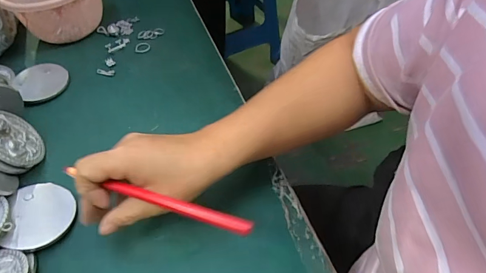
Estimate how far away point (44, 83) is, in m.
0.487
